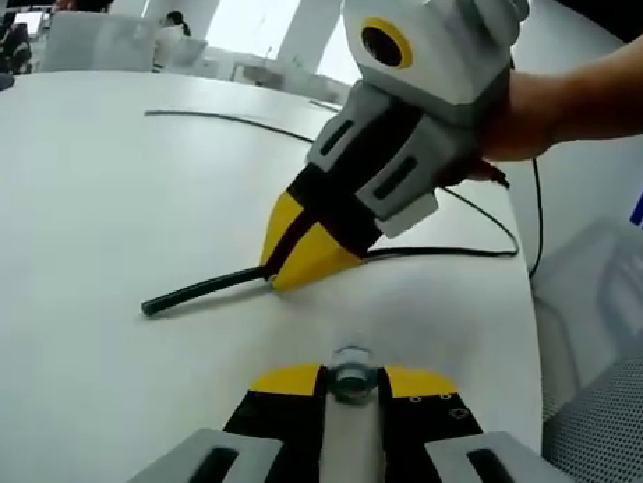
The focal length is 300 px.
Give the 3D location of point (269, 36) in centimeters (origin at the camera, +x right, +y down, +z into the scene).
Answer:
(-72.5, -257.7, 307.3)

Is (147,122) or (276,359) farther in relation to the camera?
(147,122)

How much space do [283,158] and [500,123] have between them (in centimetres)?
30.1

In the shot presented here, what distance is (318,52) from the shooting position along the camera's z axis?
277.0cm

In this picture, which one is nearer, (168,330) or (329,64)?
(168,330)

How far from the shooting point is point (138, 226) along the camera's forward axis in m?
0.17

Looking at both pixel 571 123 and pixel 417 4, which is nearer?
pixel 417 4

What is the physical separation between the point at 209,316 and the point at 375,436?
96mm

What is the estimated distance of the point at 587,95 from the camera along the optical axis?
11.6cm

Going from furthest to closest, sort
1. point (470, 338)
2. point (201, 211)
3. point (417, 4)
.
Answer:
point (201, 211)
point (470, 338)
point (417, 4)

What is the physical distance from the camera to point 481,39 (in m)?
0.09

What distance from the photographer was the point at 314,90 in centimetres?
183.5

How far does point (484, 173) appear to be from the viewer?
0.17 m

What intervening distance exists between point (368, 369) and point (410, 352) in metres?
0.05

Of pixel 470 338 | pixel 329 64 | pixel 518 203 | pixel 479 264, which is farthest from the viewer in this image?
pixel 329 64

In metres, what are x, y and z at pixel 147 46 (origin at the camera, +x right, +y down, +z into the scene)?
(-0.662, -0.693, 0.765)

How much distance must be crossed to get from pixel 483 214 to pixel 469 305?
1.394 feet

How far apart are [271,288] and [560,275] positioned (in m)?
0.39

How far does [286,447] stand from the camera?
59 millimetres

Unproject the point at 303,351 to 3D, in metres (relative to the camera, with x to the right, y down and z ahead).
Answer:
(-0.010, 0.054, 0.139)

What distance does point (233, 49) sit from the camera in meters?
3.43

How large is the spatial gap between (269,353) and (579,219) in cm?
276.5

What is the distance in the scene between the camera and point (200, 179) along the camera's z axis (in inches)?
10.00
